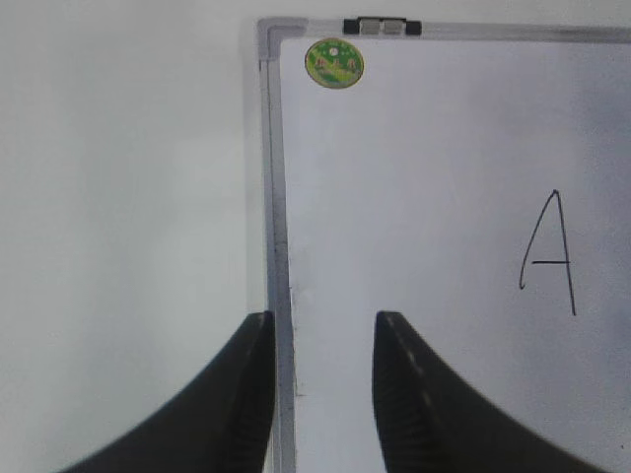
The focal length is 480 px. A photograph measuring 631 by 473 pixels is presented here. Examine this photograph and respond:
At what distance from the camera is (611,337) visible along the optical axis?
0.399 metres

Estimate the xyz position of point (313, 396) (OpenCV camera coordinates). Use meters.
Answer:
(-0.002, 0.131, 0.361)

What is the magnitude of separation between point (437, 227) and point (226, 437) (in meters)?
0.366

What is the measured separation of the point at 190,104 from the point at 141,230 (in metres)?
0.120

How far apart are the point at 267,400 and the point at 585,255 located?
0.397 metres

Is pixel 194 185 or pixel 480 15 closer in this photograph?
pixel 194 185

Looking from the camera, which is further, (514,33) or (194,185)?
(514,33)

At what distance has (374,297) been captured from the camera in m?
0.389

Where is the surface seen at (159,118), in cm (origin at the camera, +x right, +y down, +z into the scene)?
(-13.5, -8.8, 42.2)

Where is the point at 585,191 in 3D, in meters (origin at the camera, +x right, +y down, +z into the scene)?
(0.242, -0.026, 0.439)

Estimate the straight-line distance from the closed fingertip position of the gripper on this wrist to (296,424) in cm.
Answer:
26.1

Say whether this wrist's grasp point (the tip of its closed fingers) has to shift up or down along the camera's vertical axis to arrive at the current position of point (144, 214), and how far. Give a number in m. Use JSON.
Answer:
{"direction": "up", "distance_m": 0.040}

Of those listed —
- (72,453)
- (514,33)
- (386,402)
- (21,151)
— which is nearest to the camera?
(386,402)

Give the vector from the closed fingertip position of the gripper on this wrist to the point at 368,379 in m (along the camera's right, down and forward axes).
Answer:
(0.037, 0.085, 0.249)

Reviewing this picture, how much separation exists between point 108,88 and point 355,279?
27.0cm

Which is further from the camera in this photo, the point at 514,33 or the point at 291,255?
the point at 514,33

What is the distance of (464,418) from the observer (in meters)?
0.074

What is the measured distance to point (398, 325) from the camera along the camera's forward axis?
107 mm

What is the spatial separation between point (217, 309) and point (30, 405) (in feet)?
0.465

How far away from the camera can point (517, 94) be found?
46.6 centimetres

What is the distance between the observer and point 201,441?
6.6 cm

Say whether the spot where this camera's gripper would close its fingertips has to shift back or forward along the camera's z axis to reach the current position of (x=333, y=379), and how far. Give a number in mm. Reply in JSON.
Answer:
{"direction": "forward", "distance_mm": 246}

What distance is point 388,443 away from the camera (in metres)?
0.103

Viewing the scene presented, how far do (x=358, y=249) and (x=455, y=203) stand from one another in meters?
0.098

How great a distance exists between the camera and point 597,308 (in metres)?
0.406

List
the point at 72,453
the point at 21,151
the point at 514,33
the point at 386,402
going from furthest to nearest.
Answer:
the point at 514,33, the point at 21,151, the point at 72,453, the point at 386,402

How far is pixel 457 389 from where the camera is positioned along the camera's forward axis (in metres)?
0.084
